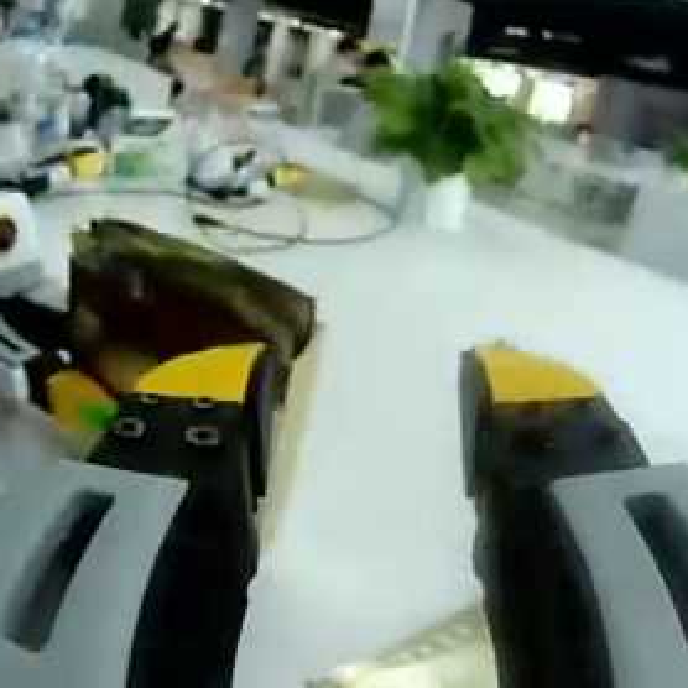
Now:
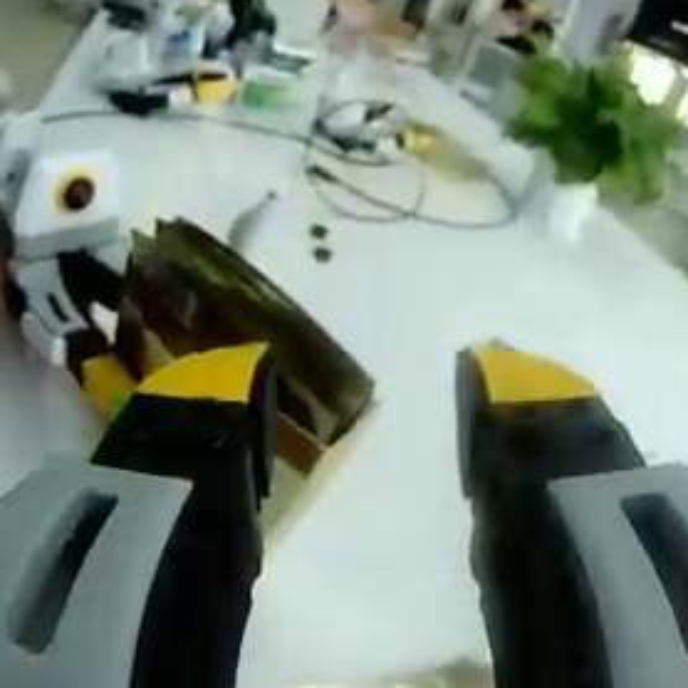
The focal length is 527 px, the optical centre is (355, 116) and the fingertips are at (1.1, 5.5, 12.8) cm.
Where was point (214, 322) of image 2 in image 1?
[164, 287]
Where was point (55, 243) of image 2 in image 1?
out of view
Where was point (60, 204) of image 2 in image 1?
out of view
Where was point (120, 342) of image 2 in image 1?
[79, 361]
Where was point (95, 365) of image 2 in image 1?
[59, 379]
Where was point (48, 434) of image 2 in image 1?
[21, 468]
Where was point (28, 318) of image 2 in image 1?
out of view
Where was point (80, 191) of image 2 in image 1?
[6, 232]
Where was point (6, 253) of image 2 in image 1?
out of view
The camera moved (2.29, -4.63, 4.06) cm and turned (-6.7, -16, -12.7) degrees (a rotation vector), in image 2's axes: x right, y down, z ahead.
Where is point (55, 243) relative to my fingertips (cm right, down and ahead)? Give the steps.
Same point in image 1: out of view, so can't triangulate
Estimated depth: about 26.8 cm
Right of the camera: about -17.7 cm
Down from the camera: about 7.6 cm
From the fingertips = (right, down, depth) - fingertips = (-17.7, 7.6, 26.8) - (1.1, 5.5, 12.8) = (-18.8, 2.1, 14.0) cm
Between the fingers? no
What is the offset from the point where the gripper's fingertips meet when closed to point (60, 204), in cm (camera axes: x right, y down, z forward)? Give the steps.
Same point in image 1: out of view, so can't triangulate
Estimated depth: about 26.4 cm
Right of the camera: about -16.8 cm
Down from the camera: about 5.0 cm
From the fingertips = (right, down, depth) - fingertips = (-16.8, 5.0, 26.4) - (1.1, 5.5, 12.8) = (-17.9, -0.5, 13.6) cm
Between the fingers? no
